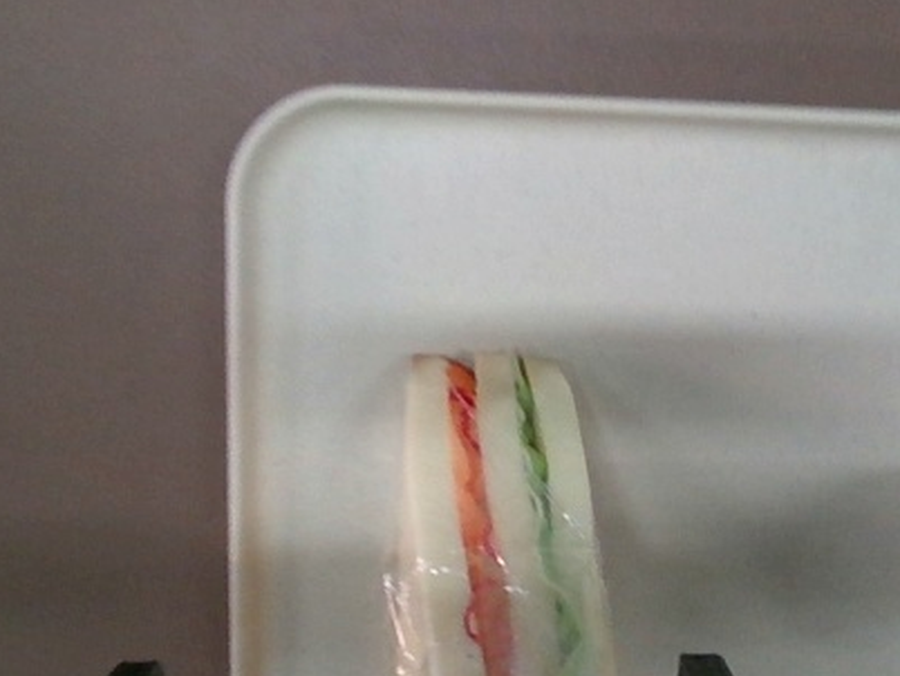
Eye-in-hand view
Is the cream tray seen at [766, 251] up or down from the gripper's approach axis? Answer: up
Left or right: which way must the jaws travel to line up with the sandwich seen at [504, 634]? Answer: right
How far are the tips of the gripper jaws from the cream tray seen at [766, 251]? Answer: 15.8 cm
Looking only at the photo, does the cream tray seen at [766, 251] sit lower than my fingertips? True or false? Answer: false
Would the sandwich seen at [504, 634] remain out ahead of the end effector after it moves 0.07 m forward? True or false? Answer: false
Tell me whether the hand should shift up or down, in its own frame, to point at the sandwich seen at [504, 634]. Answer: down
